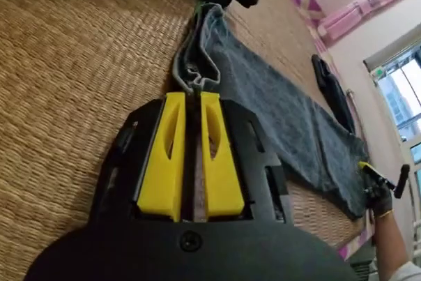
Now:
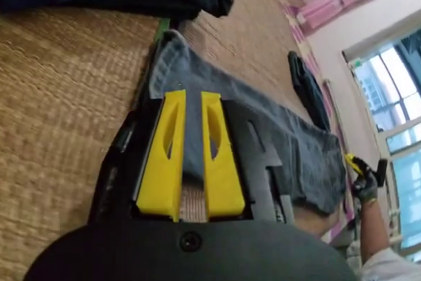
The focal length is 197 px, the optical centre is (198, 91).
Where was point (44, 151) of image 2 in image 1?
[91, 76]
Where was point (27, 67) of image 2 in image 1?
[84, 8]
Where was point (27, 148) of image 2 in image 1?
[75, 68]
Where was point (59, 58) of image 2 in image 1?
[113, 8]
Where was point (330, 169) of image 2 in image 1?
[356, 171]
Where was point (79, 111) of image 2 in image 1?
[128, 52]
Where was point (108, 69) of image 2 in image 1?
[154, 27]
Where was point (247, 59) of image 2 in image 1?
[274, 51]
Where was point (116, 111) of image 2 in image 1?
[160, 62]
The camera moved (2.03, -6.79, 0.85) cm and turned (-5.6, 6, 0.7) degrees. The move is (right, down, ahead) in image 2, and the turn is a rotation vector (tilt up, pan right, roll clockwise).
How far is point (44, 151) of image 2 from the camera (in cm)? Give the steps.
In image 1: (91, 76)
Lens distortion: too large to triangulate
Estimated depth ≈ 11.6 cm
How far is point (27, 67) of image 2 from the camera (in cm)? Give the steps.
In image 1: (84, 8)
Lens distortion: too large to triangulate
Estimated depth ≈ 12.4 cm
